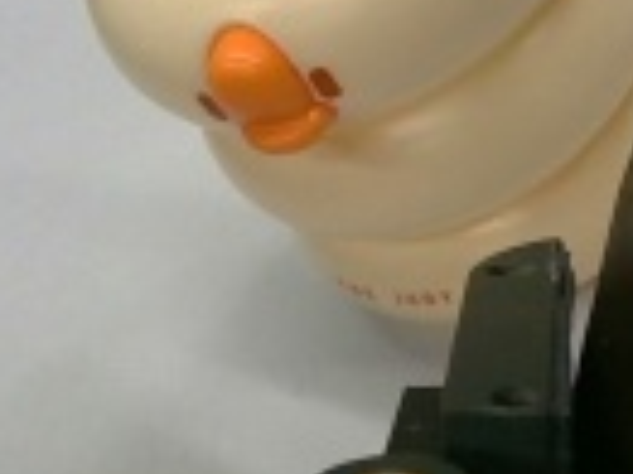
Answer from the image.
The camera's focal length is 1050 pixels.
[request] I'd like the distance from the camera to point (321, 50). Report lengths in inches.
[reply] about 6.8 inches
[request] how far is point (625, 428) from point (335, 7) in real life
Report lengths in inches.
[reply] about 4.1 inches
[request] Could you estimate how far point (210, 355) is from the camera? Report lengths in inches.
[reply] about 11.2 inches
